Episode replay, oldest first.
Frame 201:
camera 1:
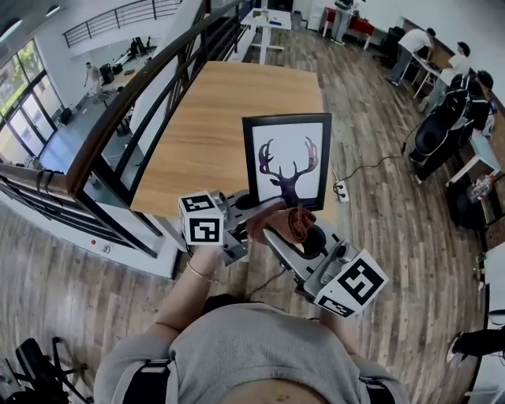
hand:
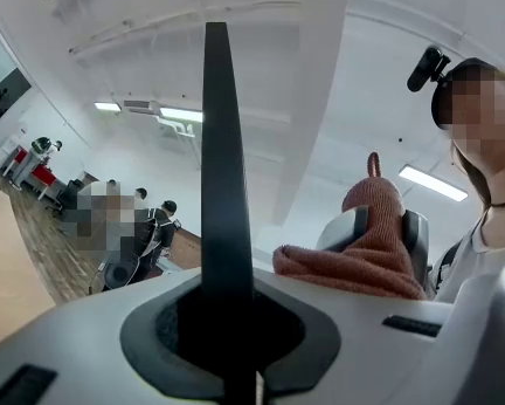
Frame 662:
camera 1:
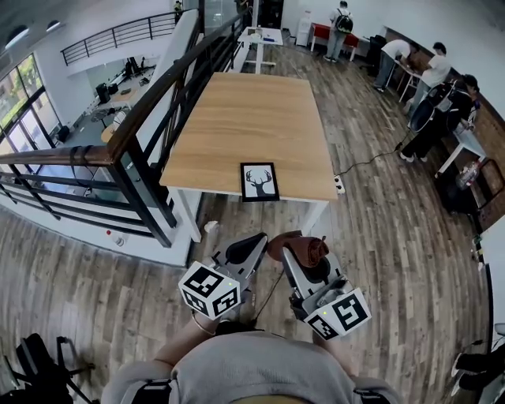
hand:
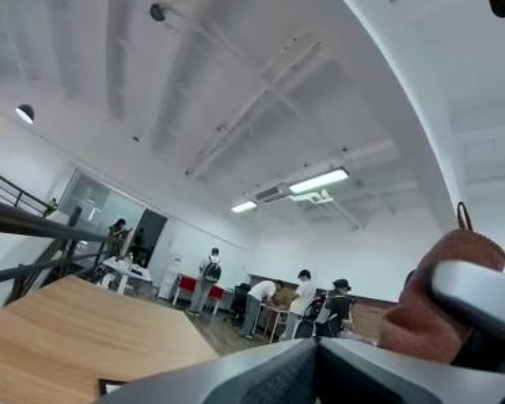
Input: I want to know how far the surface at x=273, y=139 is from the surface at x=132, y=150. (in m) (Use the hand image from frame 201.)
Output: Around 3.92 meters, point to point.
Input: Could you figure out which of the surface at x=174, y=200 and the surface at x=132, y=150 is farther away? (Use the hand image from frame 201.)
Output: The farther one is the surface at x=132, y=150.
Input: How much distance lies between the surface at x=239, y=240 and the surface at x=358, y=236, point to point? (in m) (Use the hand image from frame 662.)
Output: Around 4.03 meters.
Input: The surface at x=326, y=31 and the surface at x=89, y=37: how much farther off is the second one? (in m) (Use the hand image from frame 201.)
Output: 1.24 meters.
